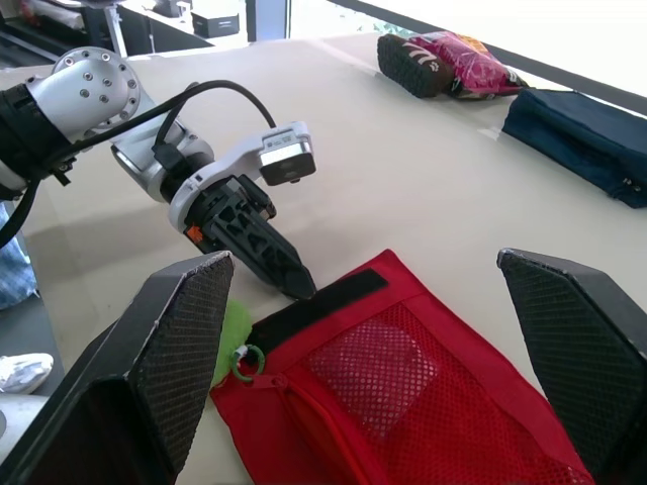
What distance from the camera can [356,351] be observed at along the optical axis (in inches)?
10.96

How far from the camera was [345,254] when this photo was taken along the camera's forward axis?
35.6cm

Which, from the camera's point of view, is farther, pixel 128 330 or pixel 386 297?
pixel 386 297

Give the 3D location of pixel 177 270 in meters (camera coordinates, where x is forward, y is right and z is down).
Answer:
(0.080, -0.030, 0.006)

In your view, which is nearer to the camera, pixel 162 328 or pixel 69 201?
pixel 162 328

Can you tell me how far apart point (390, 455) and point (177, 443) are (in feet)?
0.64

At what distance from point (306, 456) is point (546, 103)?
1.854 ft

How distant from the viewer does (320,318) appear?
298mm

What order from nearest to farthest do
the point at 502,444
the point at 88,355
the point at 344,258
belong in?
the point at 88,355
the point at 502,444
the point at 344,258

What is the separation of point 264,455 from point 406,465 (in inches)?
3.22

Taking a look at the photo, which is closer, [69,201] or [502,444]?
[502,444]

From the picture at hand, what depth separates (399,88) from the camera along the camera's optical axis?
69.8cm

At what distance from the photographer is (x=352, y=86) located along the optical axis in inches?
26.88

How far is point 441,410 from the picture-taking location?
250 millimetres

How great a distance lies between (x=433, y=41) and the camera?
2.274 ft

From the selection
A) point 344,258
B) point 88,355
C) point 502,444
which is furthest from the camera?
point 344,258

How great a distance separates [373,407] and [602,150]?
0.47m

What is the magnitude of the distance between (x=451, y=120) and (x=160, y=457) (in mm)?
640

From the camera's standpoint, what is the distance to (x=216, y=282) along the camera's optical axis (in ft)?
0.30

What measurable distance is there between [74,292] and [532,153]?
1.912ft

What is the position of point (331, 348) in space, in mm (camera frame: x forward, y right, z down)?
(279, 4, 75)

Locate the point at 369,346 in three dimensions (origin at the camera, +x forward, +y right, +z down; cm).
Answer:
(28.2, 3.1, 7.5)

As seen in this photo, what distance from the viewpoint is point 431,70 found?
638 mm
